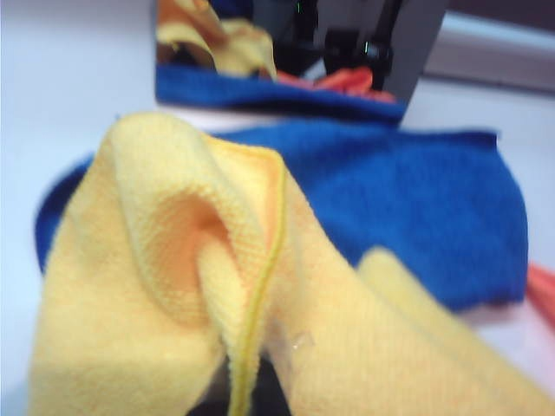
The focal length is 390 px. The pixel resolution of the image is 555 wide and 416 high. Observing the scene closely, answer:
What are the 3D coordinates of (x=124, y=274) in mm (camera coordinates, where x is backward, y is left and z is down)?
(-126, 51, 21)

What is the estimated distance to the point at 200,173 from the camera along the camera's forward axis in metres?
0.12

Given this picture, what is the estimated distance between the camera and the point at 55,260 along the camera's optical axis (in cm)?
13.2

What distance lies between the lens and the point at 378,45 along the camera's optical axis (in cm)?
29.7

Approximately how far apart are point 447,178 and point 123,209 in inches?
9.20

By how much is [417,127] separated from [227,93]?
0.17 m

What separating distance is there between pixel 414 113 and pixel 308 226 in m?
0.25

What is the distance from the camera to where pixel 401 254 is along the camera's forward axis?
0.756ft

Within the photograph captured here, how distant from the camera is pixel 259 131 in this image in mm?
253

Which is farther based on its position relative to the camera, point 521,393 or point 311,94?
point 311,94

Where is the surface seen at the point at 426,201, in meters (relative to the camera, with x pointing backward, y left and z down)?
(-0.268, -0.096, -0.005)

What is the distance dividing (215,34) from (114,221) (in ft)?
0.63

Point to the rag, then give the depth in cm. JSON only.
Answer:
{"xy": [174, 287], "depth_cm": 12.1}

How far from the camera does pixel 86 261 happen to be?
0.421 ft

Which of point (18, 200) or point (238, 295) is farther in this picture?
point (18, 200)

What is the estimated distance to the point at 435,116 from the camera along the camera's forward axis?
0.36 m

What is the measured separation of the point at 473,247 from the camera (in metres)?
0.24

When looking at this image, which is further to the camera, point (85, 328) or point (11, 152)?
point (11, 152)
